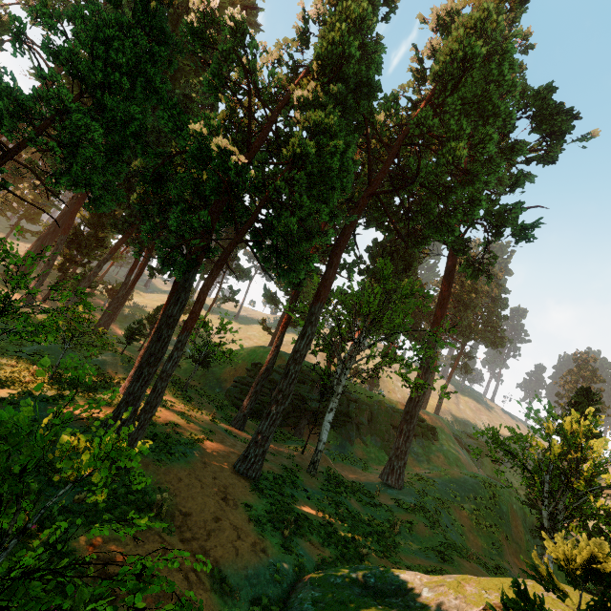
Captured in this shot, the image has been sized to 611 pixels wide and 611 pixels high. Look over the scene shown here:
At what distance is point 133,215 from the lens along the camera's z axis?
35.3 m

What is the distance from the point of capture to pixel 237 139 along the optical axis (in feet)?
78.2

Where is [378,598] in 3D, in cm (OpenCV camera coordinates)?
(224, 898, 938)

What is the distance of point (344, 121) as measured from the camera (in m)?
18.3

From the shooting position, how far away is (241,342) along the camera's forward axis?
62.8 meters

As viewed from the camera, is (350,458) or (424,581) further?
(350,458)

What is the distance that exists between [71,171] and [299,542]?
19.7 m

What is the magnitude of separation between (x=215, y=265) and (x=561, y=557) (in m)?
15.0

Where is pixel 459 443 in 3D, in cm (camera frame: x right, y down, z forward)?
(2340, 2094, 4638)

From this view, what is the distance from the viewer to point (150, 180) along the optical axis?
18672mm

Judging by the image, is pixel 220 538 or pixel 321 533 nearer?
pixel 220 538

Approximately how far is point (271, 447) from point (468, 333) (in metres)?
42.6

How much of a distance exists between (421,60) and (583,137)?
15.2 m

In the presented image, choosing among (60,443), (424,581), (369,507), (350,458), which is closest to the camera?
(60,443)

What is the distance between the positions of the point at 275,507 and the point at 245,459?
296 cm

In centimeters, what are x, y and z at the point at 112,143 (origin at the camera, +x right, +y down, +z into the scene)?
(-1081, -905, 1708)

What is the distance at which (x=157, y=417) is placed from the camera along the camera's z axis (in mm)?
18422

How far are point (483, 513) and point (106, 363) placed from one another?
118 ft

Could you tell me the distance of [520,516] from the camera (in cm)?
2953

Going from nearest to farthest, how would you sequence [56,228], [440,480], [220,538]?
[220,538], [440,480], [56,228]

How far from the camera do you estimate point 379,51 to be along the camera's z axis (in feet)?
57.6

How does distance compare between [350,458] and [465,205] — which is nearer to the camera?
[465,205]

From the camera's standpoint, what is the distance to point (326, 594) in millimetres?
9430
